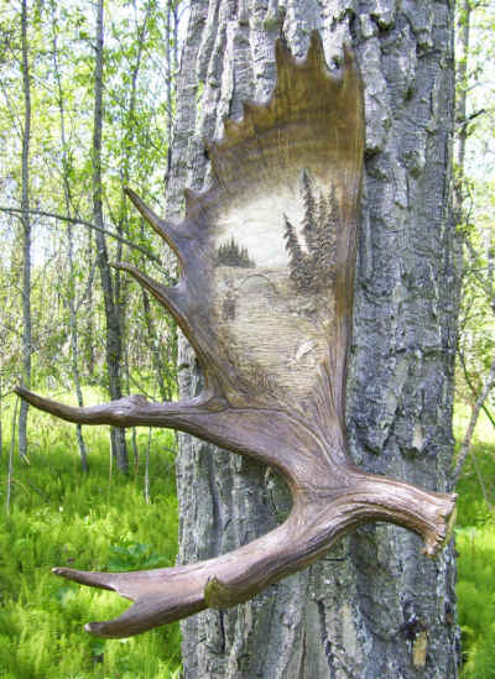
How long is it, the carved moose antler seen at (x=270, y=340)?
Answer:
80.0 centimetres.
